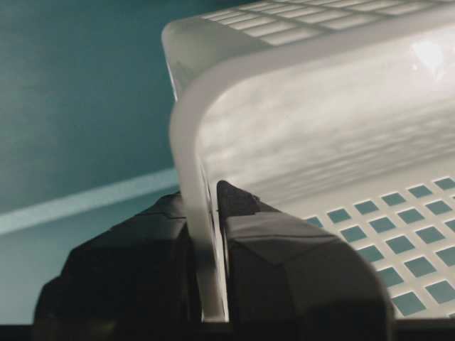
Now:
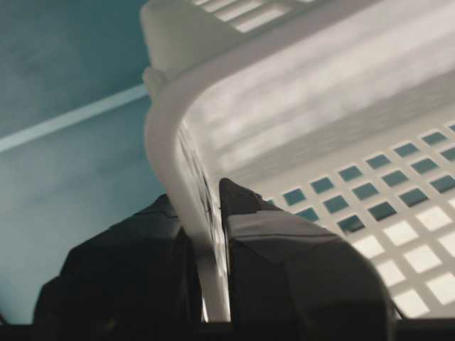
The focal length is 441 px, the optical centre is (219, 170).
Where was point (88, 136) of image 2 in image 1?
[61, 248]
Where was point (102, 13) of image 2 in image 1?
[122, 49]
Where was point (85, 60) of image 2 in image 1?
[78, 126]
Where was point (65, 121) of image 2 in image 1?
[24, 222]
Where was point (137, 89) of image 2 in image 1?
[160, 181]
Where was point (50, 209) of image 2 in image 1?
out of view
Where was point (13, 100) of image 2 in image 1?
out of view
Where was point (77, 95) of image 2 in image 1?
[52, 182]
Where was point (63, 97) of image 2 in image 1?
[26, 184]
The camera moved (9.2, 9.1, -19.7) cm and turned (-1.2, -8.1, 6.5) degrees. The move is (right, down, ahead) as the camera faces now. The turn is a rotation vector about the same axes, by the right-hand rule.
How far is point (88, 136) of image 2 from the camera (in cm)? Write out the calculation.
Same point in image 1: (61, 248)
Lens distortion: small
With the camera's turn undone = (61, 248) rotated by (1.2, 8.1, -6.5) degrees = (137, 249)
Parallax in y = 249 - 136 = 113 px
Pixels from centre = 249 - 170 = 79 px
Depth = (focal length * move down - pixels from centre * move ahead) / parallax = (441 * 9.1 - 79 * (-19.7)) / 113 = (4013.1 - (-1556.3)) / 113 = 5569.4 / 113 = 49.3 cm
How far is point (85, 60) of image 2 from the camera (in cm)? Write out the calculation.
Same point in image 1: (78, 126)
Lens distortion: small
With the camera's turn undone = (78, 126) rotated by (1.2, 8.1, -6.5) degrees = (139, 131)
Parallax in y = 131 - 60 = 71 px
Pixels from centre = 131 - 170 = -39 px
Depth = (focal length * move down - pixels from centre * move ahead) / parallax = (441 * 9.1 - (-39) * (-19.7)) / 71 = (4013.1 - 768.3) / 71 = 3244.8 / 71 = 45.7 cm
